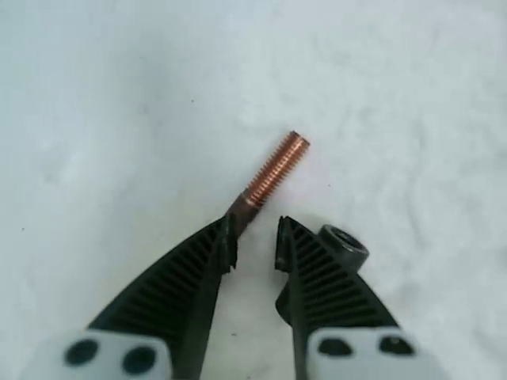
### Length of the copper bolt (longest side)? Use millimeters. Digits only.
37

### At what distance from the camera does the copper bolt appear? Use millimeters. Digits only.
118

